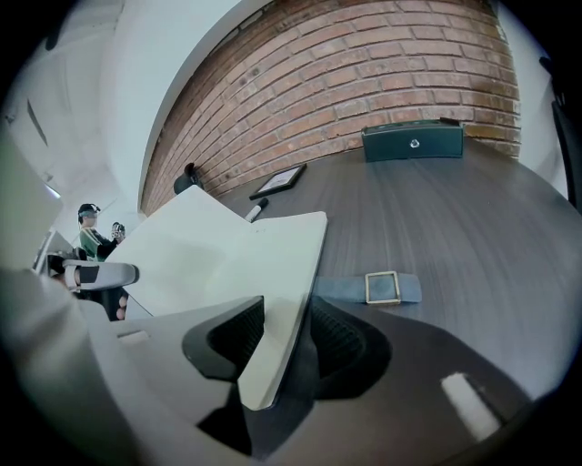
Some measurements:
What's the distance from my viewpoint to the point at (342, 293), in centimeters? 10.2 cm
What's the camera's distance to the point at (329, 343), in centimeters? 7.1 cm
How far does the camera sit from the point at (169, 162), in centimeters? 88.4 cm
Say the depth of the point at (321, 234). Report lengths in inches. 6.3 in
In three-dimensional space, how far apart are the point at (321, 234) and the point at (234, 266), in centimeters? 10.7 cm
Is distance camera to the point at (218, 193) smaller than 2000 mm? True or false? True
